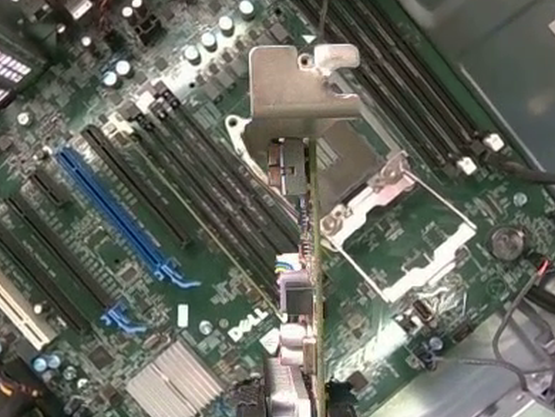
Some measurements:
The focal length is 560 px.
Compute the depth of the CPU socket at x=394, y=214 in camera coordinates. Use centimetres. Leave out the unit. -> 33.9
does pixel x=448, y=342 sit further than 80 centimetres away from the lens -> Nope.
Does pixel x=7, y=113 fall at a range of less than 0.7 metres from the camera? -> Yep.
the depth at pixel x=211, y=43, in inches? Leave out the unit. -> 12.9
